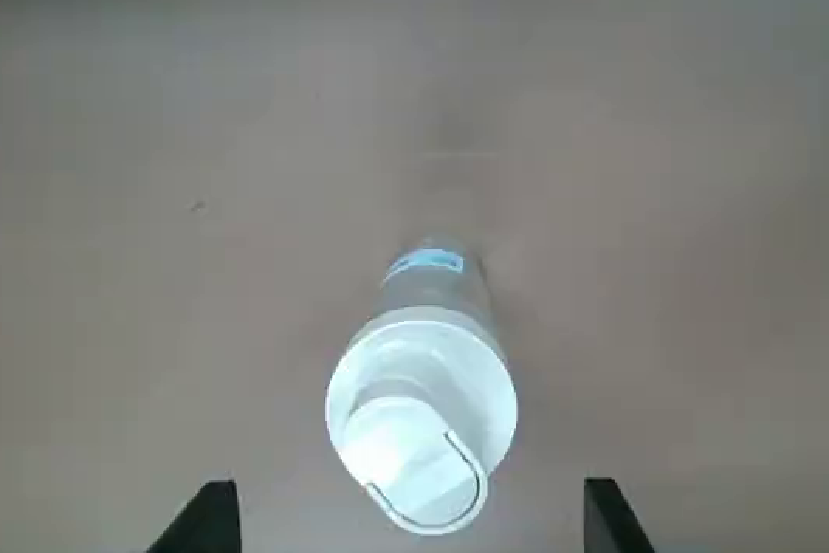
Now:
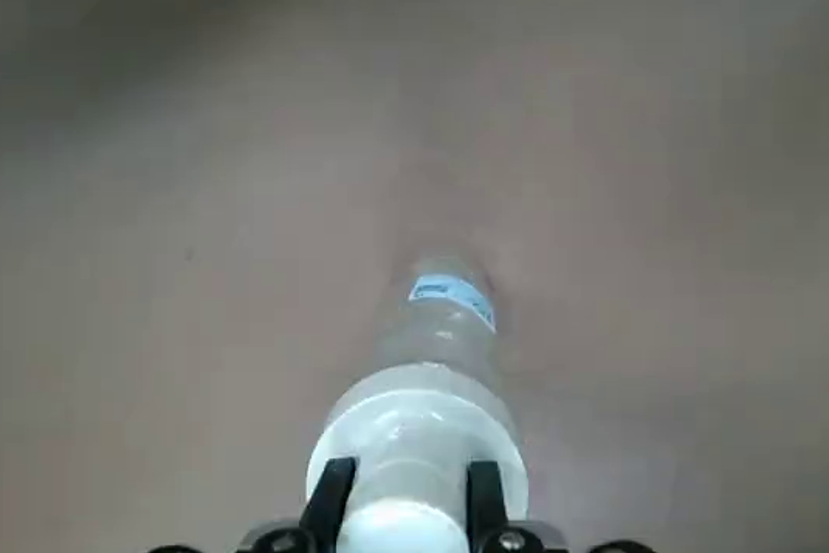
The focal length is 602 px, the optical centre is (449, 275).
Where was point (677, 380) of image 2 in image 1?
[606, 459]
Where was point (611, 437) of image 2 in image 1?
[530, 491]
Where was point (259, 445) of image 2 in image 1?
[207, 392]
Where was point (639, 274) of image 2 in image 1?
[605, 354]
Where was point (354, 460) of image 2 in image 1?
moved
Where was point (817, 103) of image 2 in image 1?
[801, 261]
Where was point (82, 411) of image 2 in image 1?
[48, 304]
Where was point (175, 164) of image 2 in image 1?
[230, 110]
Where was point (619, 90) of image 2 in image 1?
[643, 190]
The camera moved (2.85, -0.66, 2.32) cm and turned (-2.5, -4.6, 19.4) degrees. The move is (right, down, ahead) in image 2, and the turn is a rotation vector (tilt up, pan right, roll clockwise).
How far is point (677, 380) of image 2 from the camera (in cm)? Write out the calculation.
Same point in image 1: (606, 459)
Lens distortion: small
Corrected for the turn = (606, 459) rotated by (2.5, 4.6, -19.4) degrees = (705, 364)
Parallax in x = 705 − 677 = 28 px
Pixels from centre = 705 − 449 = 256 px
Depth = (focal length × move right − pixels from centre × move ahead) / parallax = (602 × 2.85 − 256 × 2.32) / 28 = (1715.7 − 593.92) / 28 = 1121.78 / 28 = 40.1 cm
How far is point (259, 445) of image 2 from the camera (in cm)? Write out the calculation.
Same point in image 1: (207, 392)
Lens distortion: small
Corrected for the turn = (207, 392) rotated by (2.5, 4.6, -19.4) degrees = (309, 426)
Parallax in x = 309 − 259 = 50 px
Pixels from centre = 309 − 449 = -140 px
Depth = (focal length × move right − pixels from centre × move ahead) / parallax = (602 × 2.85 − (-140) × 2.32) / 50 = (1715.7 − (-324.8)) / 50 = 2040.5 / 50 = 40.8 cm
